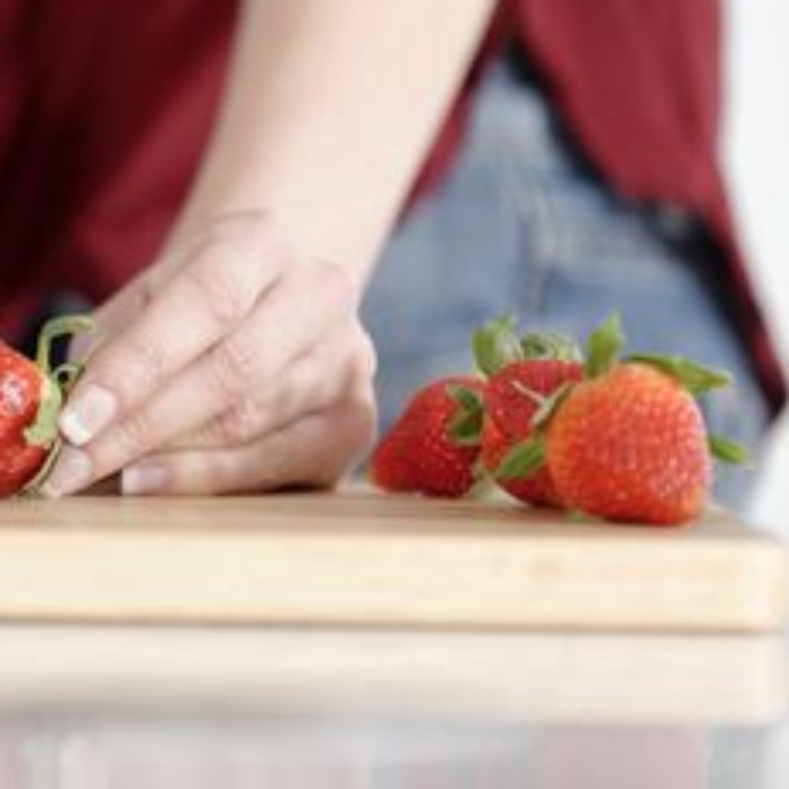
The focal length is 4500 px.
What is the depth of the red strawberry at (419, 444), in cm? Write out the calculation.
Edge pixels: (443, 377), (443, 498)
Physical size ≈ 2.8 cm
Size in pixels = 498 - 377 = 121 px
Depth = focal length × physical size / size in pixels = 4500 × 2.8 / 121 = 104.1 cm
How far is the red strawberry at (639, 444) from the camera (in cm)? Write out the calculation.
Edge pixels: (545, 451), (711, 451)
Physical size ≈ 3.6 cm
Size in pixels = 711 - 545 = 166 px
Depth = focal length × physical size / size in pixels = 4500 × 3.6 / 166 = 97.6 cm
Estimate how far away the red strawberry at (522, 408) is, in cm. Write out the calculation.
Edge pixels: (545, 333), (515, 499)
Physical size ≈ 3.8 cm
Size in pixels = √((545 - 515)² + (499 - 333)²) = 169 px
Depth = focal length × physical size / size in pixels = 4500 × 3.8 / 169 = 101.2 cm
